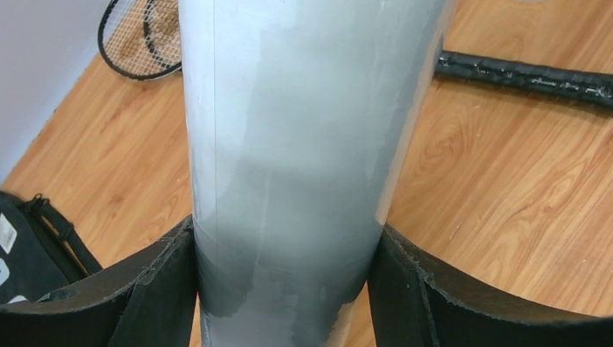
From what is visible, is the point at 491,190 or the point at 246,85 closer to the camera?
the point at 246,85

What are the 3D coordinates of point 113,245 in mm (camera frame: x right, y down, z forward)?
(-233, 86, 441)

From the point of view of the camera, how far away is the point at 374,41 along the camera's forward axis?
0.219 ft

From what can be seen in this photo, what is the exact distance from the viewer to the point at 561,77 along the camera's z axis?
0.960 feet

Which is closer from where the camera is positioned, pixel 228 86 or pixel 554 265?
pixel 228 86

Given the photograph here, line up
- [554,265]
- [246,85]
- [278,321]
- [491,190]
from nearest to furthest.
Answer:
[246,85] → [278,321] → [554,265] → [491,190]

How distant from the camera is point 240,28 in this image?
67 millimetres

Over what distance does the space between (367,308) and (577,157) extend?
0.198m

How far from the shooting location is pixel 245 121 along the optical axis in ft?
0.248

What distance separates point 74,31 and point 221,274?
630 millimetres

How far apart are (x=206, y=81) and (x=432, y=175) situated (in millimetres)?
282

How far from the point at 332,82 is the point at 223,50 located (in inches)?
0.84

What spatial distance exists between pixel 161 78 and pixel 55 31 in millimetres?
223

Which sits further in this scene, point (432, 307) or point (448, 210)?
point (448, 210)

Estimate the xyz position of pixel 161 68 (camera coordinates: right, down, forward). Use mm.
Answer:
(-196, -141, 499)

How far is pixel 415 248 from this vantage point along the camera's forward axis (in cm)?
11.1

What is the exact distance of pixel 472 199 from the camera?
30.8cm

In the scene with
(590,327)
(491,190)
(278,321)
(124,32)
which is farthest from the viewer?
(124,32)

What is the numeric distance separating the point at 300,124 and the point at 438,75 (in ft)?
1.000

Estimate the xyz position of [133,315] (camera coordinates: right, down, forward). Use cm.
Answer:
(-3.5, 2.9, 7.4)

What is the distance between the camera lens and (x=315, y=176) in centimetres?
8.1

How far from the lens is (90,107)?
21.66 inches

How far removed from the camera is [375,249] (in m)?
0.118
